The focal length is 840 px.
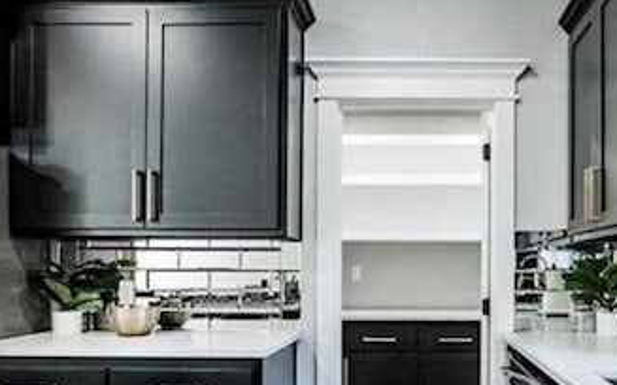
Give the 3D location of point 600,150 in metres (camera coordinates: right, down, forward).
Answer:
(1.11, -0.16, 3.10)

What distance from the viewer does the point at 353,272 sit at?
6.01m

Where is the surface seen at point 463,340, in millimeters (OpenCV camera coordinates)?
(982, 941, 5238)

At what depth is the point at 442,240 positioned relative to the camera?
19.1 ft

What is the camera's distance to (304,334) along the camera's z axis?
392cm

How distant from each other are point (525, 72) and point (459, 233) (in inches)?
82.3

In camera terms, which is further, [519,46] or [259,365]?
[519,46]

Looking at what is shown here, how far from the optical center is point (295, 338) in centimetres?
367

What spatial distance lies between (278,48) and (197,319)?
1.34 m

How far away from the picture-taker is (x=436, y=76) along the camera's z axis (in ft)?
12.8

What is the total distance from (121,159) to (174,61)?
46cm

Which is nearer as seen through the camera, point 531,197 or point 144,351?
point 144,351

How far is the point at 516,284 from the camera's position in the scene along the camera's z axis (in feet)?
12.7

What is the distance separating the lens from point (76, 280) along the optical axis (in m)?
3.85

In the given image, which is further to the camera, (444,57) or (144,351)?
(444,57)

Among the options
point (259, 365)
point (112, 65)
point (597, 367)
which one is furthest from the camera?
point (112, 65)

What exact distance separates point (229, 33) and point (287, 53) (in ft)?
0.83

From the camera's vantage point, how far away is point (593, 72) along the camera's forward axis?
3.26m

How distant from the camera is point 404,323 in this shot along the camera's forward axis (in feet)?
17.3

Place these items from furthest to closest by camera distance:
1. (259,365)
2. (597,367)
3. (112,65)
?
(112,65)
(259,365)
(597,367)

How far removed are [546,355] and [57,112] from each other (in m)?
2.25

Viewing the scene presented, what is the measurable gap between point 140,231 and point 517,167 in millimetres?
1735

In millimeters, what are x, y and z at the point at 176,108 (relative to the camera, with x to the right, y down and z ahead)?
(-539, -344, 3590)
